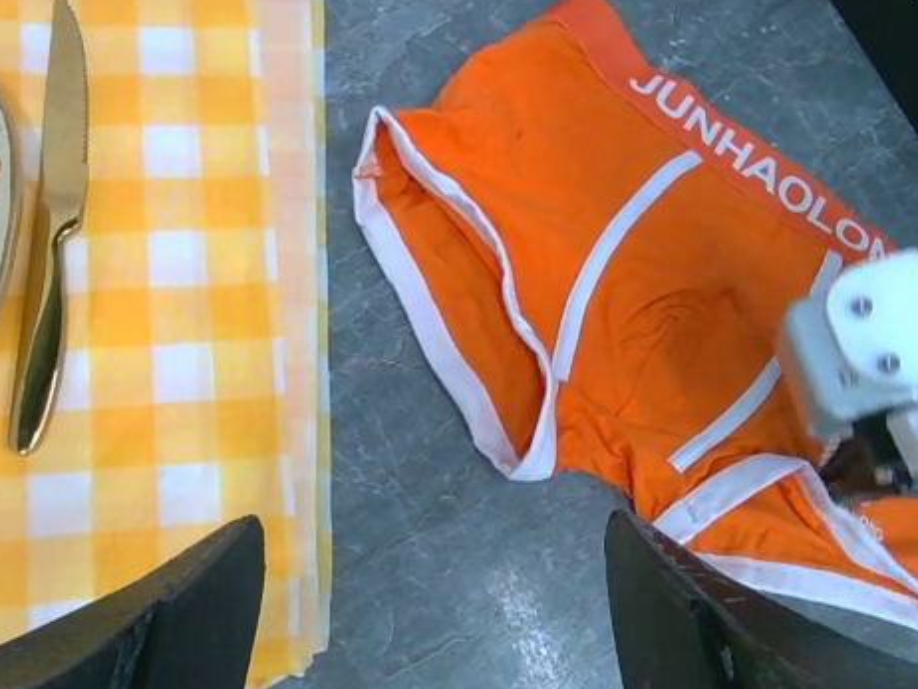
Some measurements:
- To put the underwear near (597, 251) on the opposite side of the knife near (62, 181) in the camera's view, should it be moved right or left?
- left
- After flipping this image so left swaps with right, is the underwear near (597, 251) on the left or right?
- left
